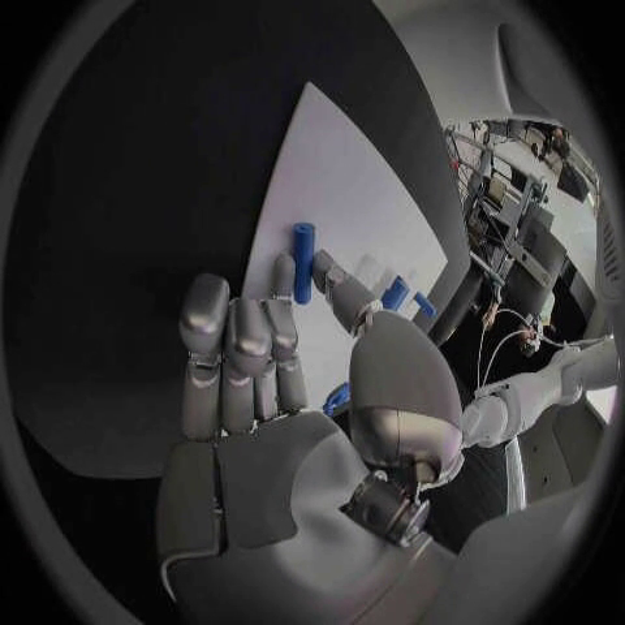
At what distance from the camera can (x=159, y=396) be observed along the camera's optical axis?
14.1 cm

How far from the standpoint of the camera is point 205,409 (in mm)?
72

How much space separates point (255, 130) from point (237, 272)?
0.251ft

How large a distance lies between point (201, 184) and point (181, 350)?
11.3cm

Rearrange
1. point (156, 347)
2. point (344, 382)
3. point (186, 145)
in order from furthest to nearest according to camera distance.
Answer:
1. point (344, 382)
2. point (156, 347)
3. point (186, 145)

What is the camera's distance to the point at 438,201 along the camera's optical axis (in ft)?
0.57

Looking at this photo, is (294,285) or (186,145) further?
(294,285)

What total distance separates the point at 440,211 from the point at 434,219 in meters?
0.02

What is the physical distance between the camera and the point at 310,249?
116 millimetres

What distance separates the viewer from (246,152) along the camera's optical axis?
0.08 meters

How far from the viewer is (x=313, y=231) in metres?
0.11

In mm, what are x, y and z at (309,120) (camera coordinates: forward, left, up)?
(78, -1, 89)

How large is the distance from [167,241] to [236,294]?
0.195 ft

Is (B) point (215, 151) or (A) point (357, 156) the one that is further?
(A) point (357, 156)

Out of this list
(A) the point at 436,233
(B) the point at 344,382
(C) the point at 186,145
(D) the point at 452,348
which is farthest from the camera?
(D) the point at 452,348

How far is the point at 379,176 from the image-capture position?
0.12 meters

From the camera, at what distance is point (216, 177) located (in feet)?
0.26

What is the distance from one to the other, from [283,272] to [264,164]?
5.8 centimetres

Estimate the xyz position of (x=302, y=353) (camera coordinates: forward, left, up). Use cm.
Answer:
(20.5, 0.6, -4.0)

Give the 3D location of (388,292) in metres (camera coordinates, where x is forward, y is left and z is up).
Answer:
(0.187, -0.093, 0.018)

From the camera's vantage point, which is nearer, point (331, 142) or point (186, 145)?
point (186, 145)

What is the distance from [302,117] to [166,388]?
22.3cm

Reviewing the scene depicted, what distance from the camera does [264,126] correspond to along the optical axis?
7.5 cm
